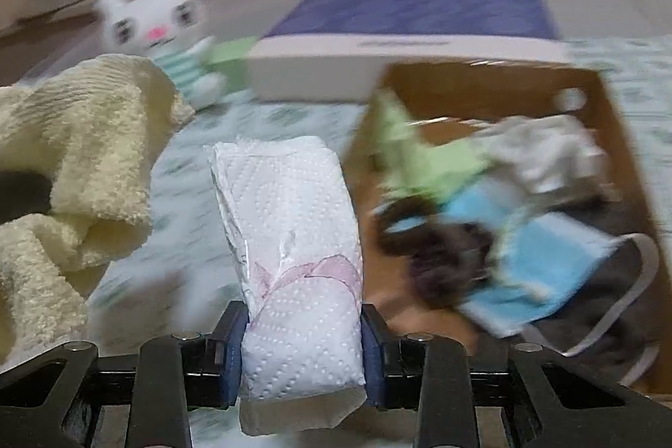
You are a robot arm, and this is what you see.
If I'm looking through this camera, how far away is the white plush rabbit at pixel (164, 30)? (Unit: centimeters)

Approx. 53.1 centimeters

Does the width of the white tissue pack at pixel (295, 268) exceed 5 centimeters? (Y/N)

N

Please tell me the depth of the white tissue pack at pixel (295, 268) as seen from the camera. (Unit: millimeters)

Approx. 145 millimeters

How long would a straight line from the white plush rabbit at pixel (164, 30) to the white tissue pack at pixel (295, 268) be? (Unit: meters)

Approx. 0.467 meters

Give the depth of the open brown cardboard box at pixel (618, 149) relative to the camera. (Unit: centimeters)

Approx. 33.8 centimeters

